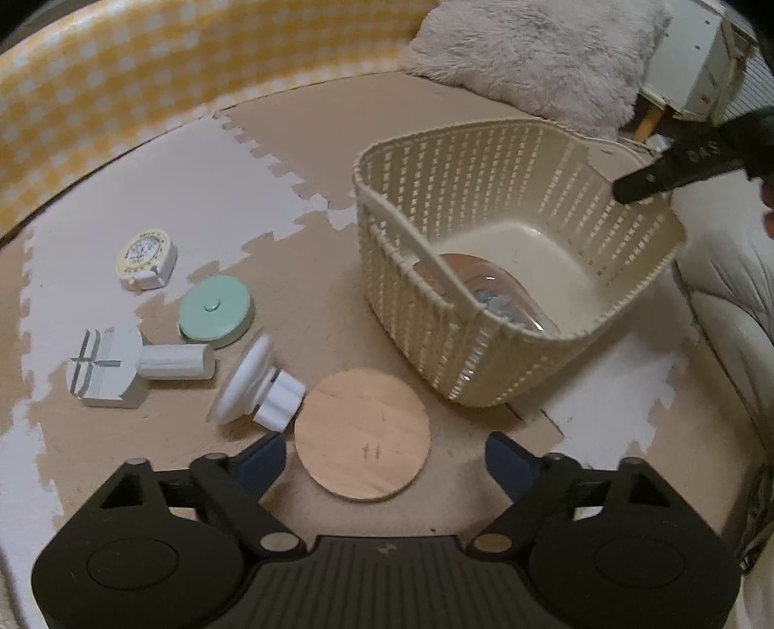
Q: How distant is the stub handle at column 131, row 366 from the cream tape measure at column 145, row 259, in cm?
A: 9.1 cm
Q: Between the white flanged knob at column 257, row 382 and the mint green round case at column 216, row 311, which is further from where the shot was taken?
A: the mint green round case
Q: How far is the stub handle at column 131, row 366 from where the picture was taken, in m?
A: 0.172 m
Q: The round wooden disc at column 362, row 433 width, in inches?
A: 2.6 in
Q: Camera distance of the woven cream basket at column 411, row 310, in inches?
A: 6.1 in
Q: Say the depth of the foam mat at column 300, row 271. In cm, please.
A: 23.7 cm
